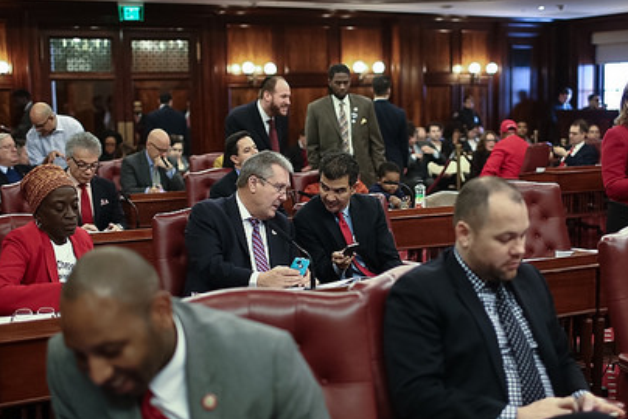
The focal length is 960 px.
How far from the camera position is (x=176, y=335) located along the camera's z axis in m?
1.79

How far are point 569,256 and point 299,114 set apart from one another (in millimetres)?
10740

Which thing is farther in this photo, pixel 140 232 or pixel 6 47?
pixel 6 47

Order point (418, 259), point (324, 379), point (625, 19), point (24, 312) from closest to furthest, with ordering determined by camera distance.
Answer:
point (324, 379) → point (24, 312) → point (418, 259) → point (625, 19)

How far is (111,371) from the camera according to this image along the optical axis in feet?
5.33

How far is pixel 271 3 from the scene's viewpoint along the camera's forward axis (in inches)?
513

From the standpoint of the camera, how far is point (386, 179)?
733cm

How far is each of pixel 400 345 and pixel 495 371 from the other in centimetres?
28

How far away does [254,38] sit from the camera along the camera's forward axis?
1426 centimetres

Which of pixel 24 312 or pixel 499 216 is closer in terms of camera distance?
pixel 499 216

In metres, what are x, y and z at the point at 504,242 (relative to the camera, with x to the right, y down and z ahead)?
(0.51, 0.09, 2.58)

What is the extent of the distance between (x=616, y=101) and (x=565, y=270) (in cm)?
1346

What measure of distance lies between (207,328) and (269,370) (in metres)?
0.14

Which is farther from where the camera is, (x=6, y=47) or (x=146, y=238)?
(x=6, y=47)

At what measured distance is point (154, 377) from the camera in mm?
1778

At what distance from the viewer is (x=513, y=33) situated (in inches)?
652

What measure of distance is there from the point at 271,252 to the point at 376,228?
1.93 feet

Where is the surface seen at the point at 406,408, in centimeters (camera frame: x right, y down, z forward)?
(24, 53, 251)

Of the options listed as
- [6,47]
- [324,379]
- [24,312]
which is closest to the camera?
[324,379]

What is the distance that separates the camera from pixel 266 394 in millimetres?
1808

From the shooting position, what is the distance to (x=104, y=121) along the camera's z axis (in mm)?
13661

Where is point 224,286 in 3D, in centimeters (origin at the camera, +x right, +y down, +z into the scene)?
(-38, 32, 404)

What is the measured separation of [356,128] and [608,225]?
2.59 m
